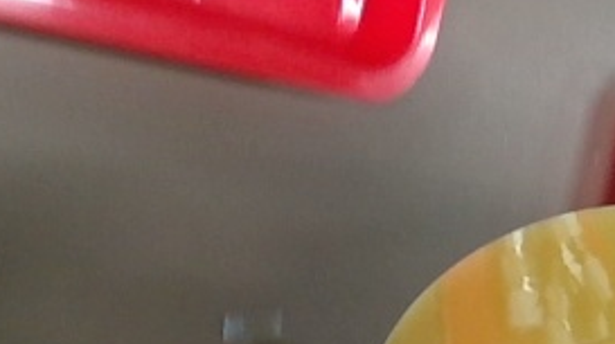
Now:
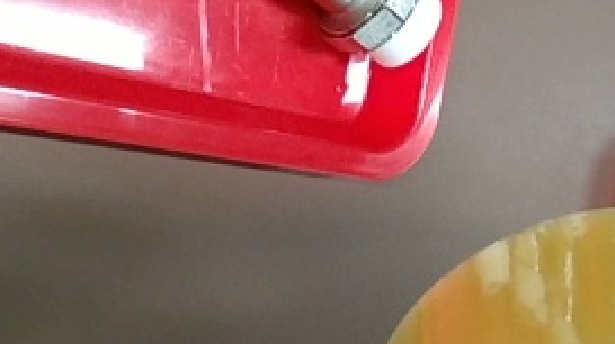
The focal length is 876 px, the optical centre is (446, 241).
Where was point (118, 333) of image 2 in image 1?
[97, 246]
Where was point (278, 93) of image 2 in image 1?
[270, 4]
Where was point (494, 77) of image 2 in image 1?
[496, 3]
